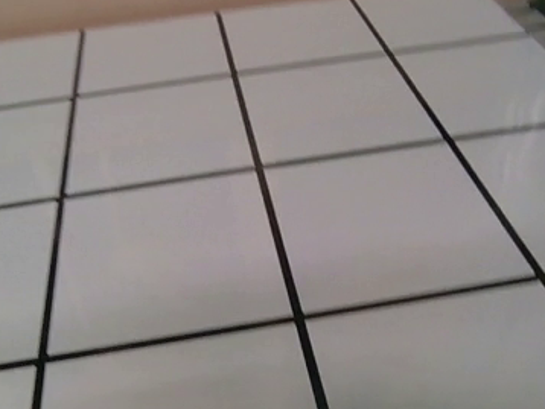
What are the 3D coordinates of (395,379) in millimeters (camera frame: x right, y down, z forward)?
(44, 62, 211)

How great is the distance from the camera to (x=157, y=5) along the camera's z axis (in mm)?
457

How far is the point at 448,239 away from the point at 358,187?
0.052m

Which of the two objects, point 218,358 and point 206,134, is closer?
point 218,358

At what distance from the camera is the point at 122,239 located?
10.77 inches

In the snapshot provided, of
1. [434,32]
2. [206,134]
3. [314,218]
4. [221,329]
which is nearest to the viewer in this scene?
[221,329]

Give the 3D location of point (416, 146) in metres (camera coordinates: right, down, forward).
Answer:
(0.075, -0.030, 0.319)

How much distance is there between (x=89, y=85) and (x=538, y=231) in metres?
0.275

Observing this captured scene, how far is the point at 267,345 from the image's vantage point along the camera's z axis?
22.4 cm

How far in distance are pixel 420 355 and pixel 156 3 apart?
1.125ft

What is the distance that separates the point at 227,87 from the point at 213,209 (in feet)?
0.372

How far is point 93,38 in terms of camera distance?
0.437 meters

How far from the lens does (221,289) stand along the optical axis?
247 millimetres

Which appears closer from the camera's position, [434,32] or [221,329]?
[221,329]

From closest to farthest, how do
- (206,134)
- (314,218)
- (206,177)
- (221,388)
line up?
(221,388) < (314,218) < (206,177) < (206,134)

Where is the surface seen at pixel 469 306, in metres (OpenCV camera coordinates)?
(0.077, 0.040, 0.235)

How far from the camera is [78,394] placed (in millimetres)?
211

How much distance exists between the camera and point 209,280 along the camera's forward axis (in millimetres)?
251

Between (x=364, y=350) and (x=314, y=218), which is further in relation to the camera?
(x=314, y=218)

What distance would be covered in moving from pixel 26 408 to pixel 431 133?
23.7cm

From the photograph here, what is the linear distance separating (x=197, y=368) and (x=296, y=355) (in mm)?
37

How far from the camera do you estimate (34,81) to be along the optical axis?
39.3 centimetres

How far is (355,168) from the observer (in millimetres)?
306
